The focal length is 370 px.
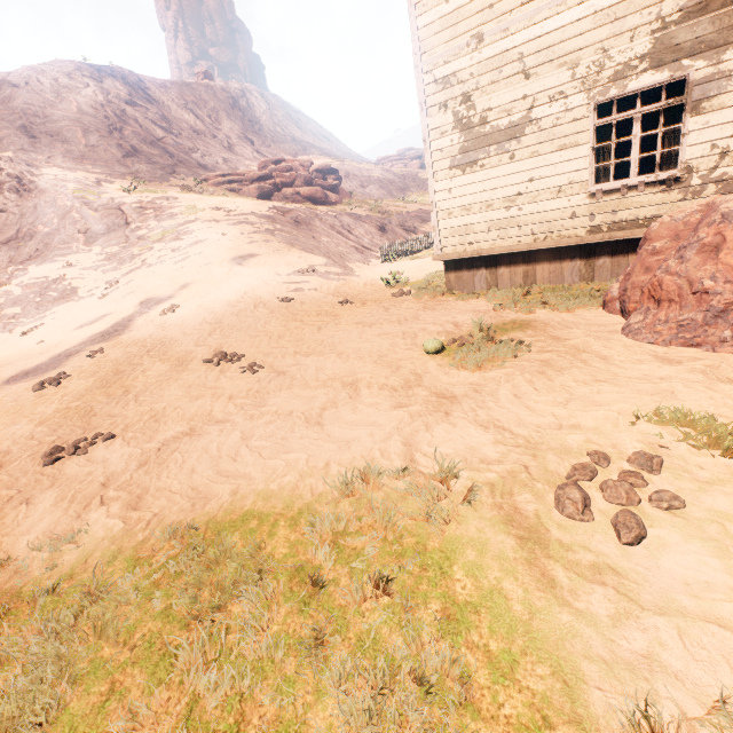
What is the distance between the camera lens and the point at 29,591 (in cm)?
258

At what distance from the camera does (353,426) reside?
4.06 meters

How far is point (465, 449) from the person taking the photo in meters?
3.32

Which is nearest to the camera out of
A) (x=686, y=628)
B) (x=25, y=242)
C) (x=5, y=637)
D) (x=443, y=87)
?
(x=686, y=628)

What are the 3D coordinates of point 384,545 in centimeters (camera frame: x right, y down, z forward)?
(12, 120, 245)

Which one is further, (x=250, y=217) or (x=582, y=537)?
(x=250, y=217)

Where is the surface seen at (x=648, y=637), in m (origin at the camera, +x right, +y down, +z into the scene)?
(1.31, 1.25, 1.70)

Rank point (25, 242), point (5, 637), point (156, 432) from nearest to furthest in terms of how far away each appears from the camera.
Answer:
point (5, 637), point (156, 432), point (25, 242)

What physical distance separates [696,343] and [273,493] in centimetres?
494

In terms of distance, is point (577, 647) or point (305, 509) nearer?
point (577, 647)

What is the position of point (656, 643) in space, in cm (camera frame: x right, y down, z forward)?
(132, 126, 167)

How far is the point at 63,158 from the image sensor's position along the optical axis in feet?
95.8

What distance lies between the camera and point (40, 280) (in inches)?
656

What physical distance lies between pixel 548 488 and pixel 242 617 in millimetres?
2192

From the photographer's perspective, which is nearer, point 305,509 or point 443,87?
point 305,509

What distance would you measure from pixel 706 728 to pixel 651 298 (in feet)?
15.9

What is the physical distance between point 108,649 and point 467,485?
2488 millimetres

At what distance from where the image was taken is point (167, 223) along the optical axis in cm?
1967

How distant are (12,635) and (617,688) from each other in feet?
11.0

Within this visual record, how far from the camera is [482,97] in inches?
297

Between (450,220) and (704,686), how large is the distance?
8.83 m

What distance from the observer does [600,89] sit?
653 centimetres

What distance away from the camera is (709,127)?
19.6 ft
